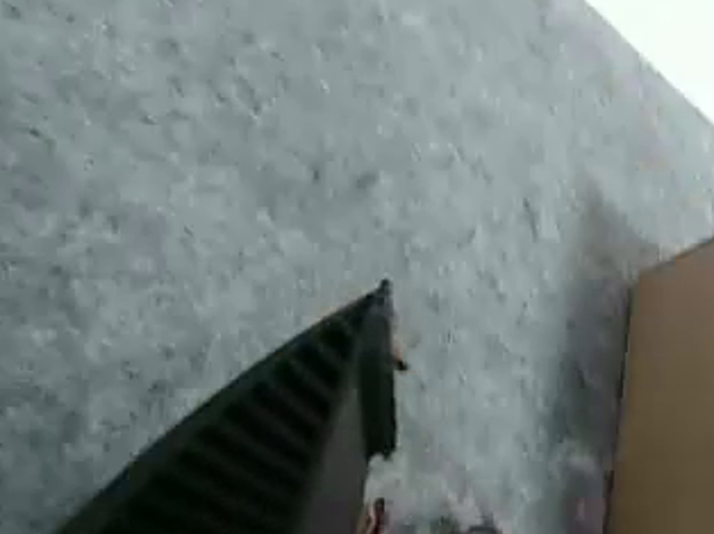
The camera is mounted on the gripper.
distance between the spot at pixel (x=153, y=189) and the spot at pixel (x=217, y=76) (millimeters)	48
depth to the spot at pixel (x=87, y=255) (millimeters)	238
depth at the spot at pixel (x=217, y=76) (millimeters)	289
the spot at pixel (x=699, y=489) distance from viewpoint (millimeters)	289
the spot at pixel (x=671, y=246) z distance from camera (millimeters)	412
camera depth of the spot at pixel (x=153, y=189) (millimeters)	258
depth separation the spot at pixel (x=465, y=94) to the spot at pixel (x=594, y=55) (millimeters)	82
